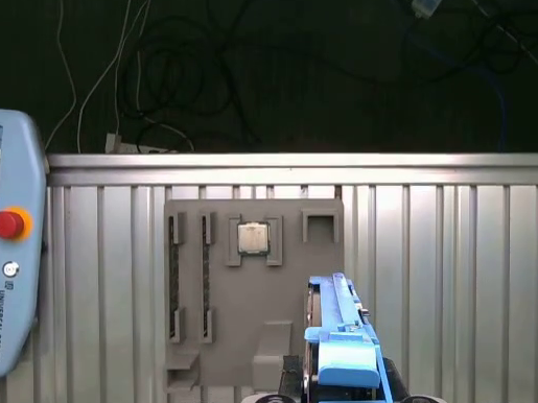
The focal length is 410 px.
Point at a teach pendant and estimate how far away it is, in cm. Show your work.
Pixel: (0, 273)
Opposite edges: (12, 111), (12, 368)
Span in the image = 368 - 111 = 257 px
Physical span: about 28.4 cm
Depth = focal length * physical span / span in the image = 410 * 28.4 / 257 = 45.3 cm
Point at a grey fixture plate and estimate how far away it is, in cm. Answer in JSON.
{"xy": [251, 283], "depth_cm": 47.6}
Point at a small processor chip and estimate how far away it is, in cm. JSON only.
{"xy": [253, 238], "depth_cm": 46.4}
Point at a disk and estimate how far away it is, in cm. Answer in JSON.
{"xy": [340, 351], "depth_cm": 13.0}
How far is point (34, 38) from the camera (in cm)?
131.6
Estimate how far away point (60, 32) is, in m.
1.315
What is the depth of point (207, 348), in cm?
47.8
